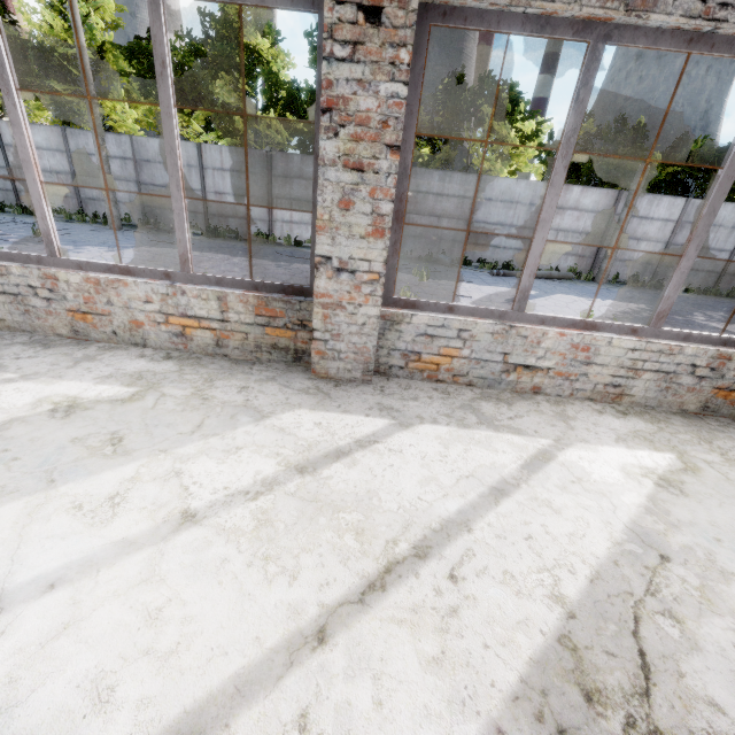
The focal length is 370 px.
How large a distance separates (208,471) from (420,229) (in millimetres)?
16465

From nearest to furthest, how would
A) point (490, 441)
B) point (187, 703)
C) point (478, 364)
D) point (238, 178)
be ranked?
1. point (187, 703)
2. point (490, 441)
3. point (478, 364)
4. point (238, 178)

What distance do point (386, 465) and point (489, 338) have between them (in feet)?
5.55

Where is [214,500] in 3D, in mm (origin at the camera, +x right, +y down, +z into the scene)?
(-900, 778, 2156)

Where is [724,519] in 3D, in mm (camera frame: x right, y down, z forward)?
(2365, 1009, 2438)

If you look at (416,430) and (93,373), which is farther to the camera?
(93,373)

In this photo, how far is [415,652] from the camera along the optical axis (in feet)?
5.10

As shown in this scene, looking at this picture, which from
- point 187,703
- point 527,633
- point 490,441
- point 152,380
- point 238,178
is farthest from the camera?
point 238,178

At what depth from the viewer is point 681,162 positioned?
18.4 meters

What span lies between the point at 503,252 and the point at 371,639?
1796 cm

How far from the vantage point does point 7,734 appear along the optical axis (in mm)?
1219

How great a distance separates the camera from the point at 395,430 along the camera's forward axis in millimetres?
2957

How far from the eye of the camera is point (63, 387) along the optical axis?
9.89ft

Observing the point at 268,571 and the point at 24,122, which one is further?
the point at 24,122

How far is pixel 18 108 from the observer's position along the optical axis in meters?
3.02

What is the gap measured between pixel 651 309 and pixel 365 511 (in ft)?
48.9

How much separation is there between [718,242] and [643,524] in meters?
20.7

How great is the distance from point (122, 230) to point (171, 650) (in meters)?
19.0

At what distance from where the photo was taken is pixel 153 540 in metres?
1.89

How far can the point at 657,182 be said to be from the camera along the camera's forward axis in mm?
18562

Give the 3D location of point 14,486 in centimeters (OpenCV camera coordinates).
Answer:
(-202, 68, 210)

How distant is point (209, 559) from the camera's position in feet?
6.00

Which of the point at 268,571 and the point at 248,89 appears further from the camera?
the point at 248,89
